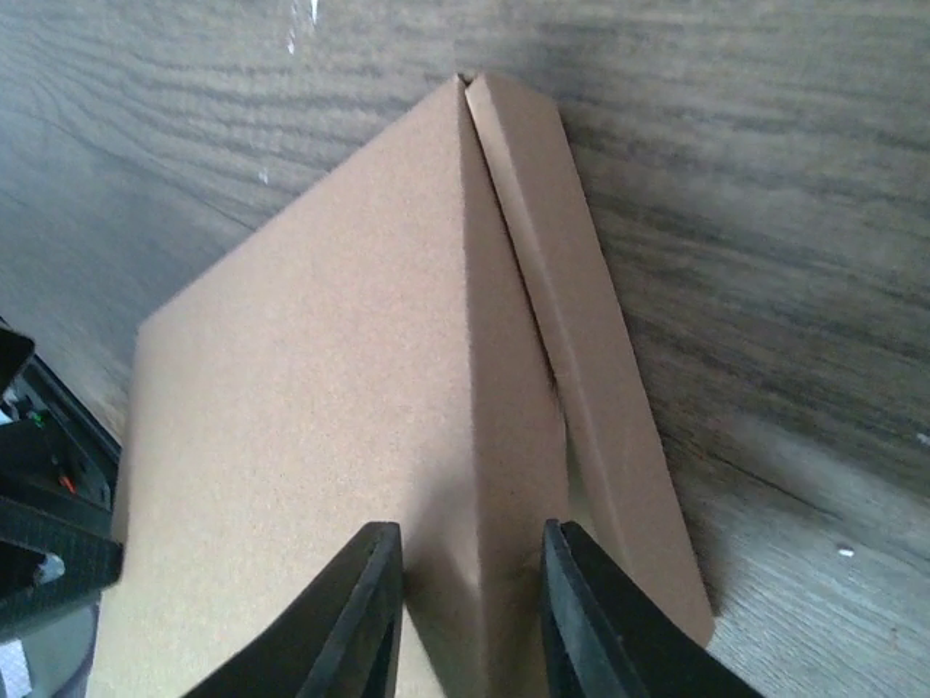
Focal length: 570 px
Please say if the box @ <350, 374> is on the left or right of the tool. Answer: Left.
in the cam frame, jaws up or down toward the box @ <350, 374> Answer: Up.
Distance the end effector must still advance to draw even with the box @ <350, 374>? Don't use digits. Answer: Four centimetres.
